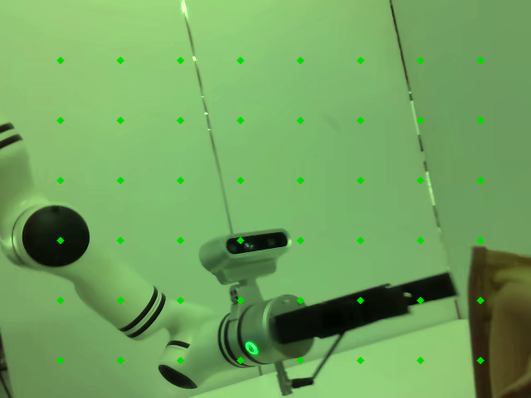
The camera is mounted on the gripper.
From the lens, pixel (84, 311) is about 83.4 centimetres away.
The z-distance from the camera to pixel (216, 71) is 91.2 centimetres.
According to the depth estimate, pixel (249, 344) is 45.3 centimetres from the camera.
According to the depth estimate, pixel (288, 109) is 93.6 centimetres from the camera.
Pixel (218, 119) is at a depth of 90.7 centimetres.
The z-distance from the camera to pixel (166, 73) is 89.3 centimetres.
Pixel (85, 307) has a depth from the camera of 83.5 centimetres.
